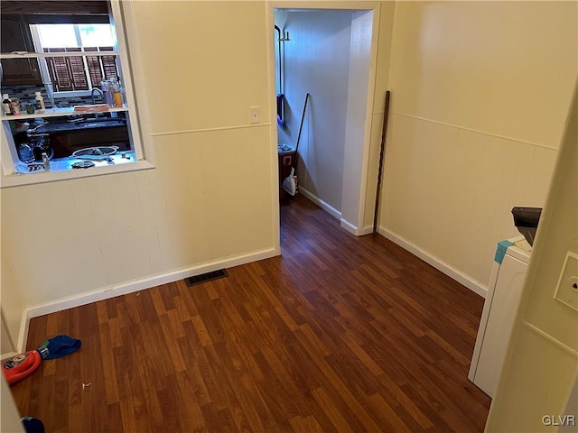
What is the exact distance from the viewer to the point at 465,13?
245 centimetres

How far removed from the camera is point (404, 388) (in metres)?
2.02

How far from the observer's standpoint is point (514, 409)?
1076mm

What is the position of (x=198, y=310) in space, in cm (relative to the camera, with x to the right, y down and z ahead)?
(-61, 64, 264)

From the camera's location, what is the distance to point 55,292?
2.61 meters

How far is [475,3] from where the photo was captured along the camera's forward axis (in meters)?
2.37

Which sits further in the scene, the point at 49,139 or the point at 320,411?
the point at 49,139

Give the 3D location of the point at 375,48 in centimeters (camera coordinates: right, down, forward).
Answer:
(67, -130, 301)

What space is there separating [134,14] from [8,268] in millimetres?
1666

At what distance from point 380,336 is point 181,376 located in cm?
118

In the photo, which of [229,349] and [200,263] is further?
[200,263]

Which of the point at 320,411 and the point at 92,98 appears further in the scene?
the point at 92,98

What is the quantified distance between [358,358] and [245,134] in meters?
1.68

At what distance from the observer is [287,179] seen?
4.46 meters

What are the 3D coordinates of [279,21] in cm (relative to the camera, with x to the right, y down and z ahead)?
(-11, -223, 445)

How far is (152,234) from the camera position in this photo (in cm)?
277

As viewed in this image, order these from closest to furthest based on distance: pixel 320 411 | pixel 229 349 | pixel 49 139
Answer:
pixel 320 411 < pixel 229 349 < pixel 49 139

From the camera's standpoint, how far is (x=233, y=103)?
270cm

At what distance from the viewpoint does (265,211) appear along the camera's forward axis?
3.14 meters

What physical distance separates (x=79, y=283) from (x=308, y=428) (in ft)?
5.96

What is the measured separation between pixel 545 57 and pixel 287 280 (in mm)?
2108

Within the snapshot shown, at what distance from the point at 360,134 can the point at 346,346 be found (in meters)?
1.80

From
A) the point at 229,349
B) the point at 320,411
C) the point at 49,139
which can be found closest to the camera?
the point at 320,411
